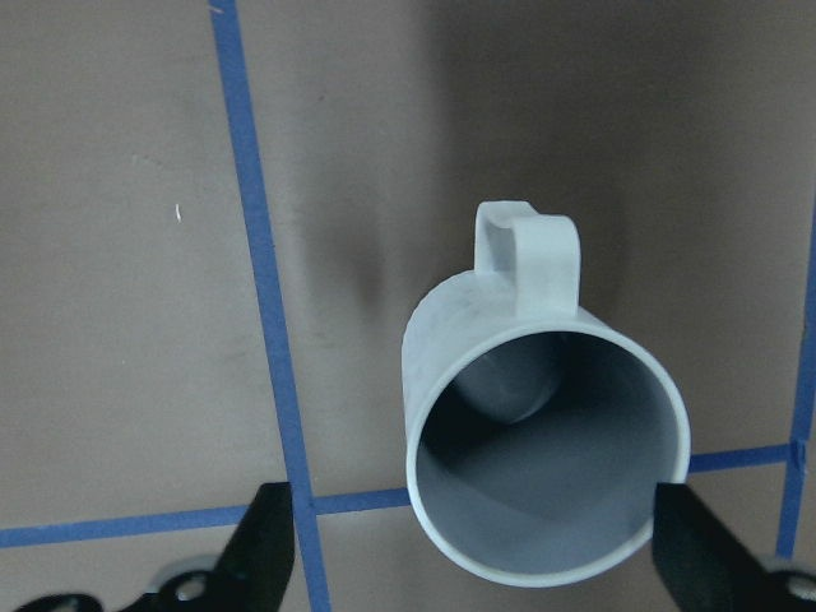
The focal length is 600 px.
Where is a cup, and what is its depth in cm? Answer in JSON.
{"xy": [548, 426], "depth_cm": 25.5}
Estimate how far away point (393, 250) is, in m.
0.259
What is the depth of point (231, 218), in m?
0.251
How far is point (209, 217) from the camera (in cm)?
25.1
